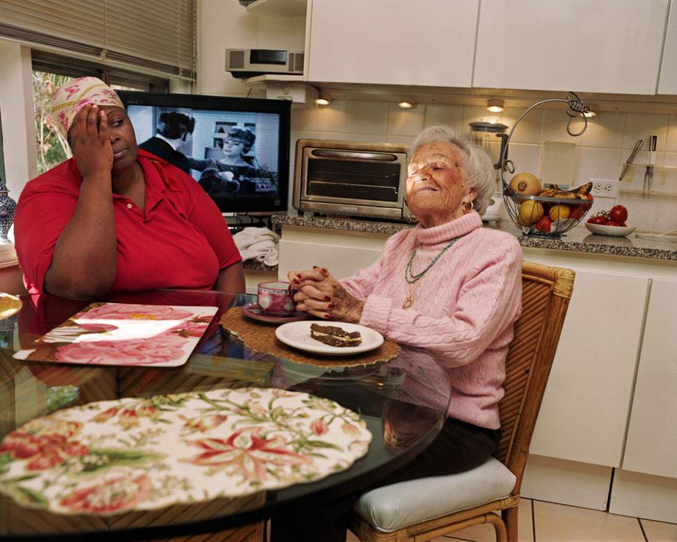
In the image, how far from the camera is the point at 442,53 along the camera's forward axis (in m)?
2.41

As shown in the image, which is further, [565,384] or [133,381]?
[565,384]

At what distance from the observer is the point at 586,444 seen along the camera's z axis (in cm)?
213

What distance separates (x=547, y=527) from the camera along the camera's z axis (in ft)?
6.68

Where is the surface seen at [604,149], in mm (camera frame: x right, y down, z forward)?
(1191, -544, 2645)

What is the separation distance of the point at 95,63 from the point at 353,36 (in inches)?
46.3

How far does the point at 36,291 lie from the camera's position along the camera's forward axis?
5.29 feet

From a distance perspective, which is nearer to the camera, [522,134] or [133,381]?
[133,381]

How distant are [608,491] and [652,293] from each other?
0.76m

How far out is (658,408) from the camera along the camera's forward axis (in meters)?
2.05

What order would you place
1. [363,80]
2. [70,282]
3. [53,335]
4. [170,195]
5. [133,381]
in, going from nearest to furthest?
[133,381]
[53,335]
[70,282]
[170,195]
[363,80]

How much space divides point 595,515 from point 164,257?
5.81 ft

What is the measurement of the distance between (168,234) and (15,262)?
0.79 metres

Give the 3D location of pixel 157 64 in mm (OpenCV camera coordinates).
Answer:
(-882, -1010, 2885)

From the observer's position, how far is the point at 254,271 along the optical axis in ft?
8.43

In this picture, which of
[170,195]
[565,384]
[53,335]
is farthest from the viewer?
[565,384]

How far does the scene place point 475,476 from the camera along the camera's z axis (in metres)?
1.21

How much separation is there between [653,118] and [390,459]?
94.4 inches

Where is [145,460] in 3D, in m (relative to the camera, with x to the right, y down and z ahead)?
(-0.23, 0.23, 0.71)

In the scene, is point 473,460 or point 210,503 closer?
point 210,503

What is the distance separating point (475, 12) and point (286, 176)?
1090 millimetres

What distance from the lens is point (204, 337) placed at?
46.9 inches

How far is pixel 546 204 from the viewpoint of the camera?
218cm
